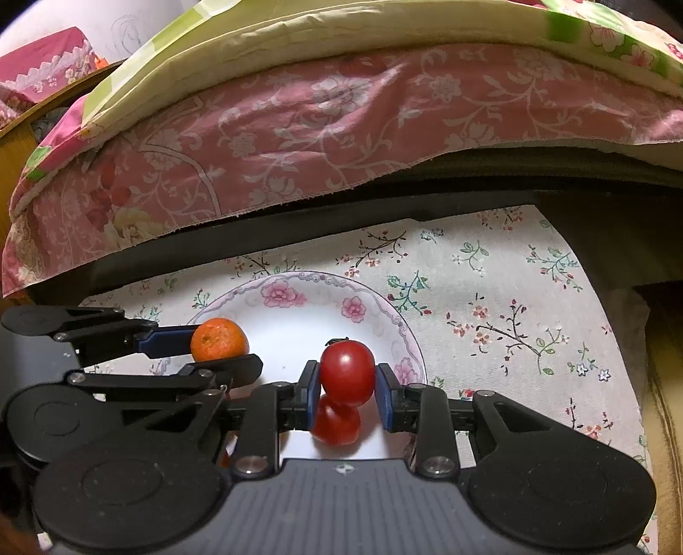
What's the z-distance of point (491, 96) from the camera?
Roughly 17.5cm
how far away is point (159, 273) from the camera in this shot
Roughly 30.9cm
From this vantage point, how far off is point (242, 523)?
Roughly 4.0cm
